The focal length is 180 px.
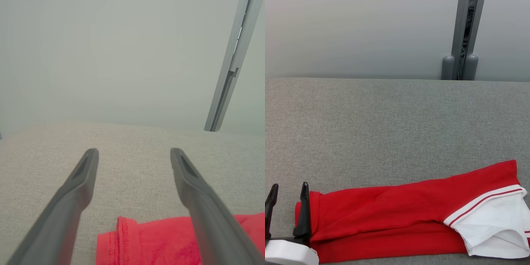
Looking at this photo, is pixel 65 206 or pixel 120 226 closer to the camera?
pixel 65 206

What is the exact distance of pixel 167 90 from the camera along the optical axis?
72.0cm

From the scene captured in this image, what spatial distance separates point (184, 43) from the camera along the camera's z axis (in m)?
0.647

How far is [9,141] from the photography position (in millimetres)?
382

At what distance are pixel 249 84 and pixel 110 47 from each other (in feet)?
1.804

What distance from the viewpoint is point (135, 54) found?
2.226 ft

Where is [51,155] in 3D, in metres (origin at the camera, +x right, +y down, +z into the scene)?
(-0.146, 0.042, 0.329)

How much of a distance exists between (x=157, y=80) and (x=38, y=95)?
1.647 ft

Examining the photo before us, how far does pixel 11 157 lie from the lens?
0.323 m

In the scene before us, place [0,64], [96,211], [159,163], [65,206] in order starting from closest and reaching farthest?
1. [65,206]
2. [96,211]
3. [159,163]
4. [0,64]

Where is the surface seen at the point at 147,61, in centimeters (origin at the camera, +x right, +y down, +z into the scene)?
(5.9, -26.3, 68.4)

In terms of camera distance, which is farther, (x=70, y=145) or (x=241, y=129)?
(x=241, y=129)

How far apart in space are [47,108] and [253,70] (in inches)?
33.47

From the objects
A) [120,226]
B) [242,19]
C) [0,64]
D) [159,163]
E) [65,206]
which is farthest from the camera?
[0,64]

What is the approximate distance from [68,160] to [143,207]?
160 millimetres

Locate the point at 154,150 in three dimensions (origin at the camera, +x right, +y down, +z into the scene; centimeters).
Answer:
(4.4, 3.7, 35.3)

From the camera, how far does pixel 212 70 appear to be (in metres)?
0.675

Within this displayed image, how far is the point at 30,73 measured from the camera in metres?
0.748

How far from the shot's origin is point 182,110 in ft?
2.443

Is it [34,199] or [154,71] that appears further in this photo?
[154,71]

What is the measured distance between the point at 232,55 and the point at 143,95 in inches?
14.14

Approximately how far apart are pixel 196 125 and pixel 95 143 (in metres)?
0.526

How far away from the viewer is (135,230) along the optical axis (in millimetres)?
179
